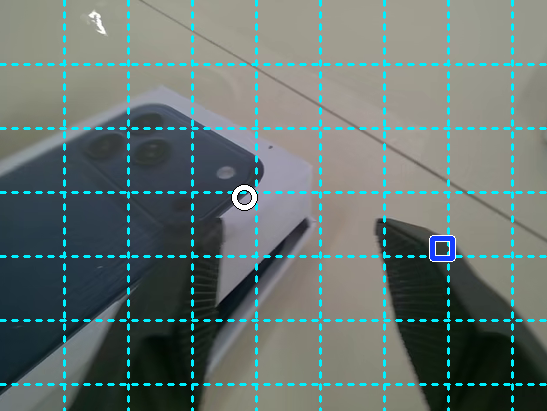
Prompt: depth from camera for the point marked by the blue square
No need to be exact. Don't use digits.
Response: Seventy-four millimetres.

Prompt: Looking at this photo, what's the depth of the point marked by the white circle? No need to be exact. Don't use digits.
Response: One hundred twenty-four millimetres.

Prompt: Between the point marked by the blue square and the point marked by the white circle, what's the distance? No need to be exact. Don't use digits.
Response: Sixty-nine millimetres.

